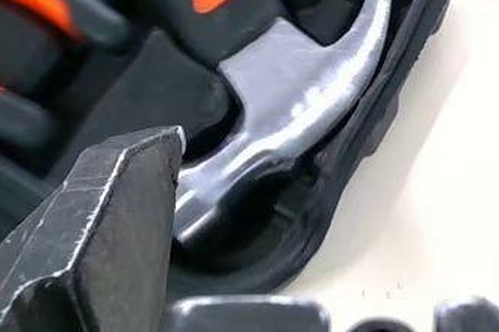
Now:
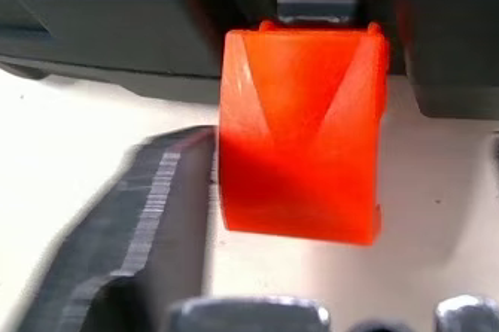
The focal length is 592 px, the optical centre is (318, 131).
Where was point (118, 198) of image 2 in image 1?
on the gripper
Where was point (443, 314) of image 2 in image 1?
on the gripper
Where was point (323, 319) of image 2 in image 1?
on the gripper
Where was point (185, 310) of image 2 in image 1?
on the gripper
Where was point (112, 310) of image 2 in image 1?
on the gripper
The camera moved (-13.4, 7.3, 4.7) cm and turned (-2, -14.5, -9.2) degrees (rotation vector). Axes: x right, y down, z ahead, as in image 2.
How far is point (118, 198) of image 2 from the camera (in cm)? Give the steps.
Same point in image 1: it moves with the camera, so can't triangulate
Depth by eye: about 7.2 cm
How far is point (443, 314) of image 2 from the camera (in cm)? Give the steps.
Same point in image 1: it moves with the camera, so can't triangulate
Depth by eye: about 6.0 cm
